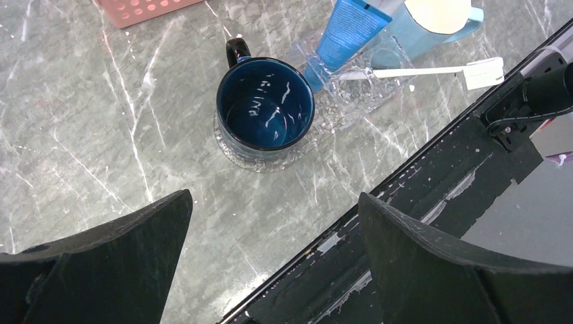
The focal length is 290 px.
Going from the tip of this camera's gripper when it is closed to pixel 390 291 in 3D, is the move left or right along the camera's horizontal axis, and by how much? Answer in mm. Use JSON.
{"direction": "right", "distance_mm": 44}

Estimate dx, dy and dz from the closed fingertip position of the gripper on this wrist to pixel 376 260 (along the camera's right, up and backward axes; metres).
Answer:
(0.043, -0.022, 0.030)

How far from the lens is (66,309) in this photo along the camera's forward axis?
66 mm

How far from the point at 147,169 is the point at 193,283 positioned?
133mm

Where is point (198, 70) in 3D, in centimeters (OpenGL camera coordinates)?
(-10.3, 11.1, -34.5)

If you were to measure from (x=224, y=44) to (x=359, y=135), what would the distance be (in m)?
0.203

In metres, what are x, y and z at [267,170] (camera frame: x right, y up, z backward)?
(-0.021, -0.008, -0.344)

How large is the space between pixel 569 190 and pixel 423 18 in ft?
1.242

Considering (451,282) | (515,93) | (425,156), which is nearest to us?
(451,282)

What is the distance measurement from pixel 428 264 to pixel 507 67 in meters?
0.519

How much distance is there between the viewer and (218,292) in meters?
0.314

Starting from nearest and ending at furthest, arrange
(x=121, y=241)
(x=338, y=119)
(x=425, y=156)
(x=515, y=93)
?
(x=121, y=241) → (x=338, y=119) → (x=425, y=156) → (x=515, y=93)

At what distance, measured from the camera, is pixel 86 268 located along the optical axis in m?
0.072

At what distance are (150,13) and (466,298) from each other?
1.279ft

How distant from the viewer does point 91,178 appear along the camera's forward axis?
0.303 metres

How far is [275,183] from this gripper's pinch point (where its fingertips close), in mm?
196

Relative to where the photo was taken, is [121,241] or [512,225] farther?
[512,225]

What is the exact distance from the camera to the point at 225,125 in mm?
252

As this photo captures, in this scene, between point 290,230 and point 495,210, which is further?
point 495,210

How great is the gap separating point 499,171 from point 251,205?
355 millimetres

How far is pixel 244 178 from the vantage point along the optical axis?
338 mm

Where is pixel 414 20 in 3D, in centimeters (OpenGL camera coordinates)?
(12.5, 14.0, -28.2)

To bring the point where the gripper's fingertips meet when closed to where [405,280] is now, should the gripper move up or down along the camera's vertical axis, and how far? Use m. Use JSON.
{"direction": "down", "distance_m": 0.019}

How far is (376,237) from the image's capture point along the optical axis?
0.120 m

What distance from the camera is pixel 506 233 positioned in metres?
0.401

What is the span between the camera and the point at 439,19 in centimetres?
28.7

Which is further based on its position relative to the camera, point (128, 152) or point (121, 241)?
point (128, 152)
